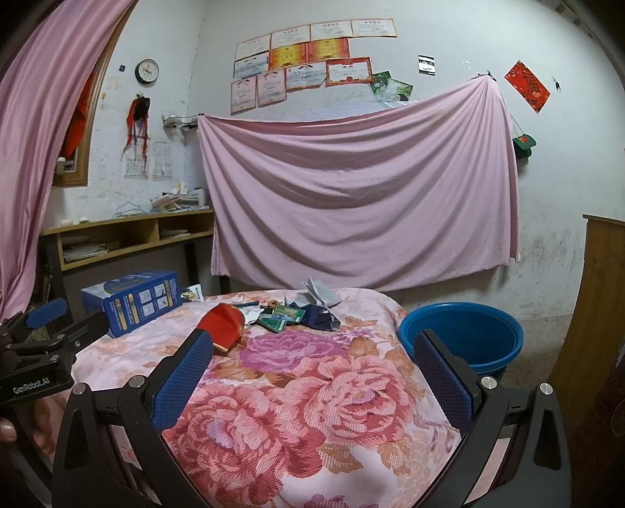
Estimate the depth separation of the point at column 190, row 194 relative to the point at column 360, row 106. (in cm) Answer: 23.8 centimetres
Estimate the depth separation of the point at column 465, row 91 relative to the point at column 461, row 372. (in cm) Answer: 82.5 centimetres
Please tell me the depth of the point at column 448, row 153 as seen from the camera. (in cm) Answer: 101.2 centimetres
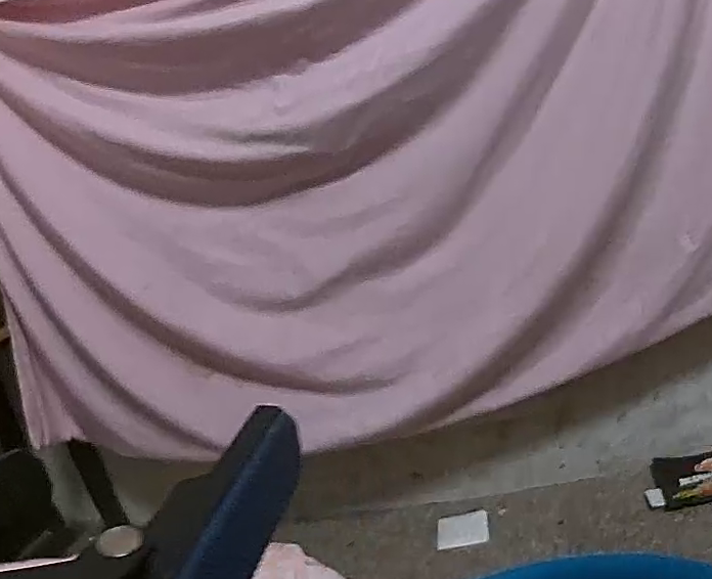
Please tell me the depth of the point at column 405, row 120 as seen from the camera. (in cm) Answer: 98.6 centimetres
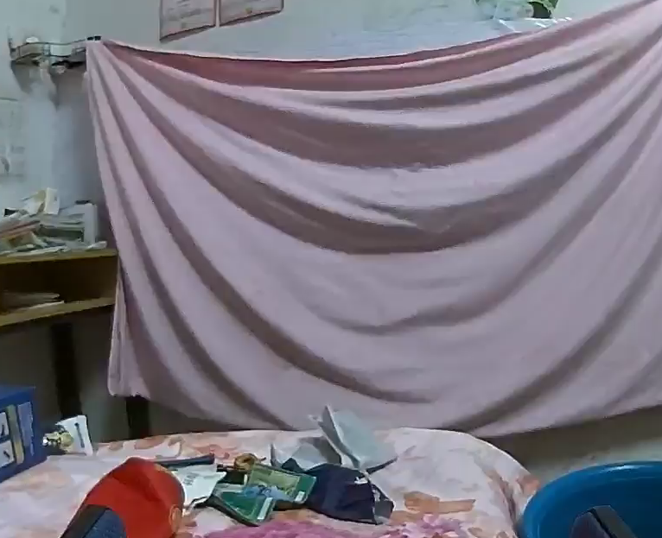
Please tell me the depth of the point at column 73, row 174 as seen from the camera. (in cm) Answer: 154.9 centimetres
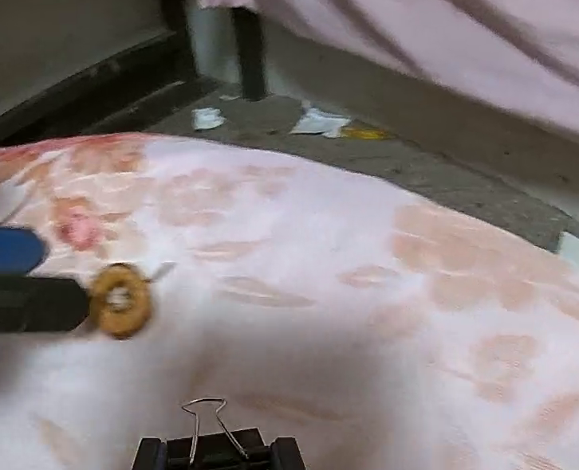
Please tell me the depth of the point at column 21, row 111 as seen from the camera. (in cm) Answer: 108.5 centimetres
